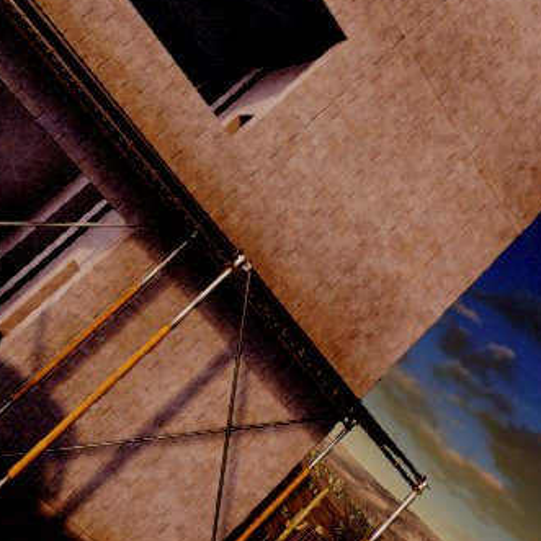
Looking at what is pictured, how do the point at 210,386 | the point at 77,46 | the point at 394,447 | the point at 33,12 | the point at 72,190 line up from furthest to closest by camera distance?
the point at 72,190
the point at 210,386
the point at 394,447
the point at 77,46
the point at 33,12

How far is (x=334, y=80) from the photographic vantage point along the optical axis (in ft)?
24.0

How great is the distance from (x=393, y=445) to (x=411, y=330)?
2500 mm

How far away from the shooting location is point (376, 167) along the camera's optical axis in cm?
797

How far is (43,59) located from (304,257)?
4432 millimetres

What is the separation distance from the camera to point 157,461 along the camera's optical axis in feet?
24.8

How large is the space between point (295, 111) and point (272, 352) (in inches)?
137

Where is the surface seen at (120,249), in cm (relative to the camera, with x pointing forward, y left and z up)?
(657, 195, 28)

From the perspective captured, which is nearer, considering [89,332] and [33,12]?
[33,12]

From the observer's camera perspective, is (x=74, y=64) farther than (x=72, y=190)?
No

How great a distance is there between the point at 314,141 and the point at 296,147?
0.97ft

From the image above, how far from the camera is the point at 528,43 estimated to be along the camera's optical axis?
340 inches

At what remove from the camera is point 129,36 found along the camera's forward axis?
5.96m

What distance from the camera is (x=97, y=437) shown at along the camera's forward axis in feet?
23.2

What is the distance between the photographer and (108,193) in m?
6.33

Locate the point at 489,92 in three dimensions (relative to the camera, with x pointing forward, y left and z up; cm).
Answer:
(854, -341, 285)

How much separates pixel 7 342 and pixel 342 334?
4.84 metres

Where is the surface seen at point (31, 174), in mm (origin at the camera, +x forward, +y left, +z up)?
(16497, 8063, 3247)

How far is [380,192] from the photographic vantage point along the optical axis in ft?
26.6

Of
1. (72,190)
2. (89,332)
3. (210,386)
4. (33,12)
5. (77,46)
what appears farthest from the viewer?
(72,190)

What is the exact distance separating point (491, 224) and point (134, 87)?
247 inches

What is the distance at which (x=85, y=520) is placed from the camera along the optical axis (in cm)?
729
